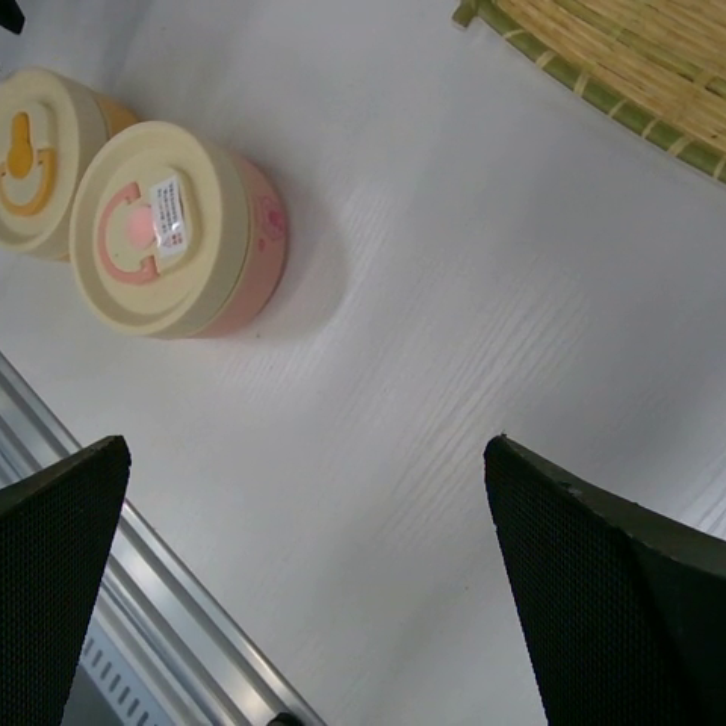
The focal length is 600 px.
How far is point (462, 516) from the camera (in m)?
0.298
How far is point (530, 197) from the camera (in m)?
0.281
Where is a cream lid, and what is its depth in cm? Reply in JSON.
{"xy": [161, 218], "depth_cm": 31.0}
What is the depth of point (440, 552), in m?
0.304
